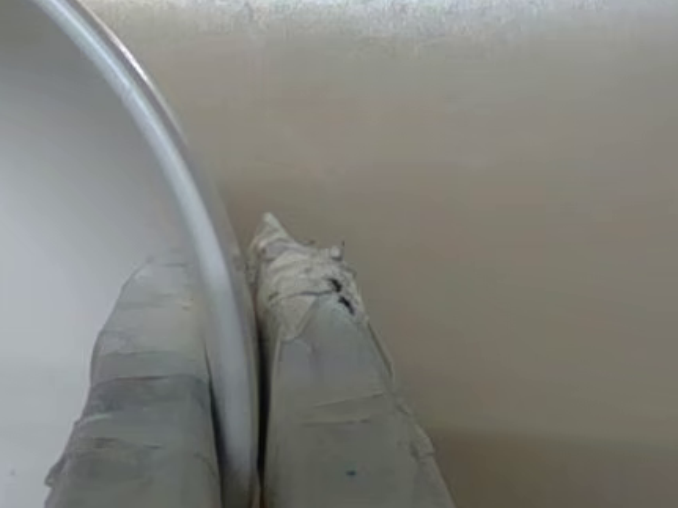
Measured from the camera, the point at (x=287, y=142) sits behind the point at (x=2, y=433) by 0.06 m.
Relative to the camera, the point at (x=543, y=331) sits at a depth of 0.22 m.
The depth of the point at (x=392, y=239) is 0.22 m.
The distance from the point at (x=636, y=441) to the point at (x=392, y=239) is 0.06 m.
